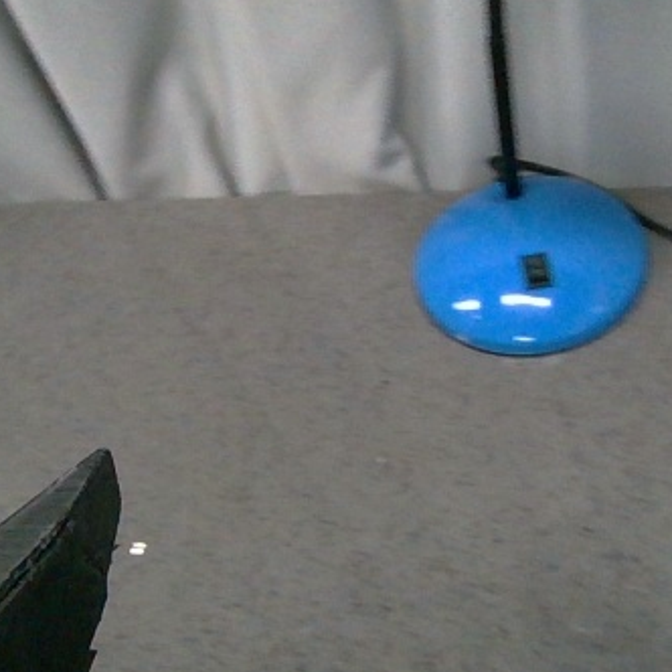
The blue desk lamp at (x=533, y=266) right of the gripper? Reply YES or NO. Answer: YES.
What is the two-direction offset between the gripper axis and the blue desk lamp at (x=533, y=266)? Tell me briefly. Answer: Go 3.3 inches right and 5.6 inches down.
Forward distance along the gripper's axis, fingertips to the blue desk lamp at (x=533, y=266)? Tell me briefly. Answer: 12.5 inches forward.
